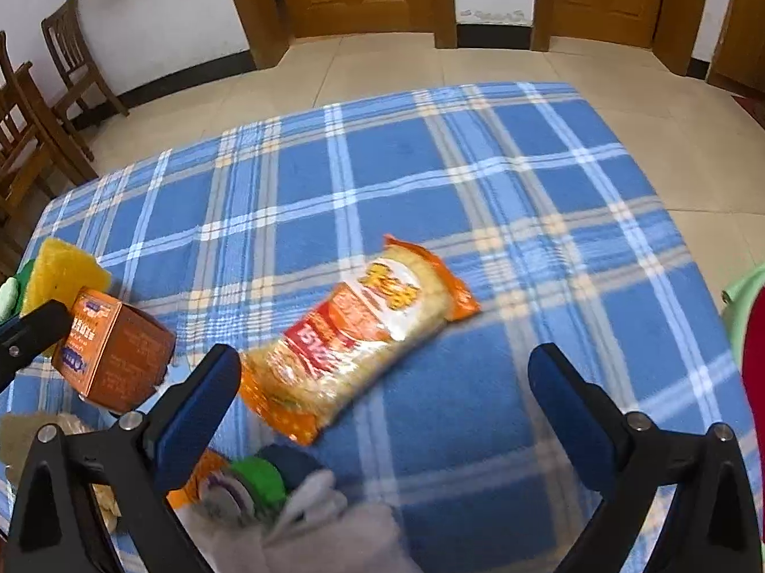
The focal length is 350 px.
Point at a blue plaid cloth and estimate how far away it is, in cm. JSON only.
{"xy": [226, 234], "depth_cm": 19.4}
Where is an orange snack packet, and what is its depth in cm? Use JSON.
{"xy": [386, 307], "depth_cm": 13.2}
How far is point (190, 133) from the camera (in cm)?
133.3
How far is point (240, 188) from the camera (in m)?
0.216
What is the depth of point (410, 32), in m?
1.559
